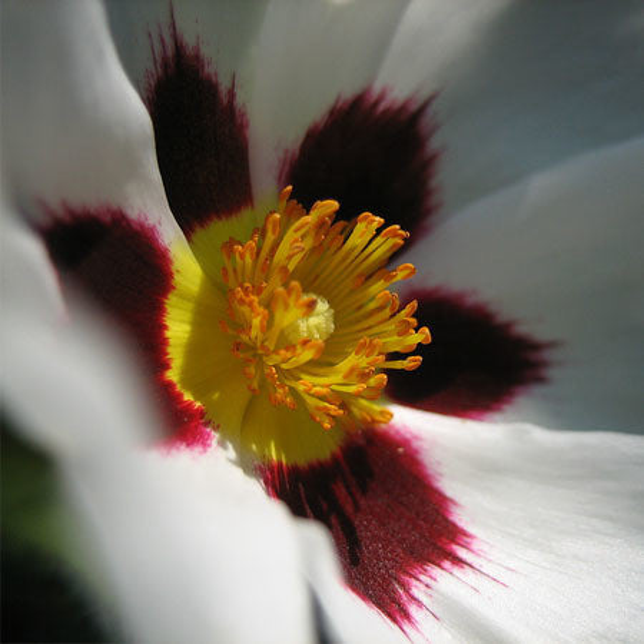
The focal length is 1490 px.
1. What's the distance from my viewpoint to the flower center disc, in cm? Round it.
11 cm
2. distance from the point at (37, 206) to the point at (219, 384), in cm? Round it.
2 cm
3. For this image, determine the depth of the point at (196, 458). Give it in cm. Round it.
10 cm
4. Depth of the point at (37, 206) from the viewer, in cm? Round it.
10 cm
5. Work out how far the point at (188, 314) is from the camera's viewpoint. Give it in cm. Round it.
11 cm
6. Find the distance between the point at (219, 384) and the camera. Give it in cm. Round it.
11 cm
